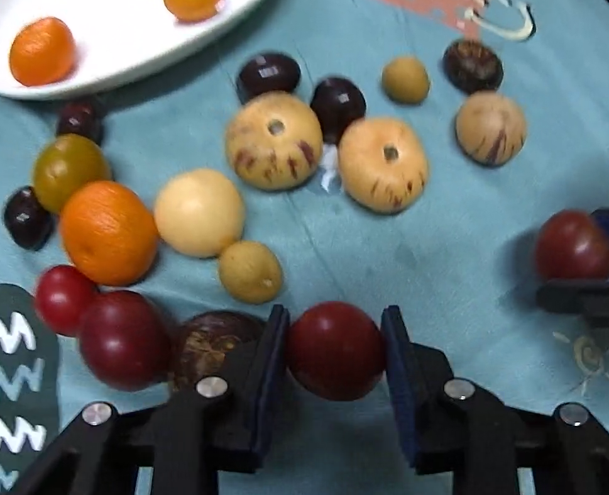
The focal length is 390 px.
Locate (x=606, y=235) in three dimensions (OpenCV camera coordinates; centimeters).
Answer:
(13.0, -0.2, 13.0)

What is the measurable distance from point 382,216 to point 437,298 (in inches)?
1.89

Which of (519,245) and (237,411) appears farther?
(519,245)

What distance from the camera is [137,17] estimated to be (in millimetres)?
211

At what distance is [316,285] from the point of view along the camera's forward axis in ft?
0.561

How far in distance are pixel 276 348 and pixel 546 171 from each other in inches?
7.88

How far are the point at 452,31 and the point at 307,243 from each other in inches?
7.62

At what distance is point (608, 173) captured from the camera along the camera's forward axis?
0.672 ft

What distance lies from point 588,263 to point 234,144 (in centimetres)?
15.9

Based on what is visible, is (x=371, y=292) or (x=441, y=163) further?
(x=441, y=163)

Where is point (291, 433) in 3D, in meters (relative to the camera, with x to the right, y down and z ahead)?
(-0.006, 0.078, 0.149)

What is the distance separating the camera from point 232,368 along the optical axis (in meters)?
0.092

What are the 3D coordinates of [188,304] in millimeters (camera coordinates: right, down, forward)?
(-51, 25, 163)

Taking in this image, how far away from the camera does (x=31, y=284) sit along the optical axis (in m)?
0.159

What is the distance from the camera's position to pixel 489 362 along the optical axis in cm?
16.3

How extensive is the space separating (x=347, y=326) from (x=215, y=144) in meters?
0.124

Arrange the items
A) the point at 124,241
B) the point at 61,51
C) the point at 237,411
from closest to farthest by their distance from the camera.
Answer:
the point at 237,411, the point at 124,241, the point at 61,51

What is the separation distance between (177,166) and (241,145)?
1.70 inches

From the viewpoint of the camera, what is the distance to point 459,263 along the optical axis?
7.06 inches

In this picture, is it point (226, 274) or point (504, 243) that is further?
point (504, 243)

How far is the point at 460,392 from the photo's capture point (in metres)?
0.076

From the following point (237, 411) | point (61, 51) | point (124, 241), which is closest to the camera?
point (237, 411)

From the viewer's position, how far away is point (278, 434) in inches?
5.82
